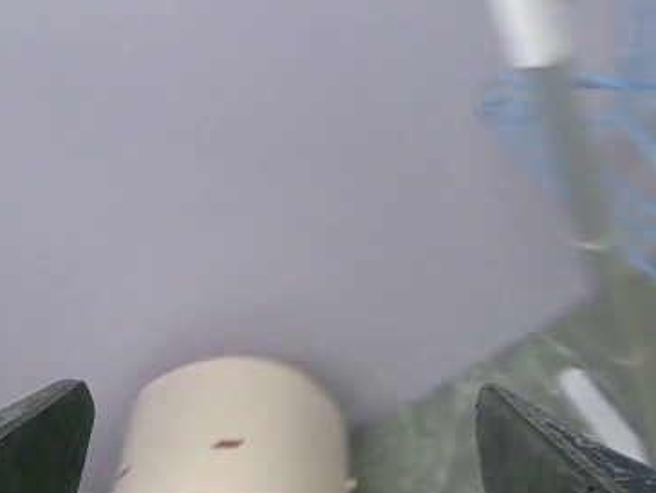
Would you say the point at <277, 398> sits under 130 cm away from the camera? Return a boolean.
true
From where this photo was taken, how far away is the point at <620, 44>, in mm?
711 mm
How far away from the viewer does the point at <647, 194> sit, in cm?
82.4 cm
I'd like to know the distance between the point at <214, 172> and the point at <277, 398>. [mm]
223 mm
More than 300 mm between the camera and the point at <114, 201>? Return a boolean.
true
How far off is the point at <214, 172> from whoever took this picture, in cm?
64.8 cm
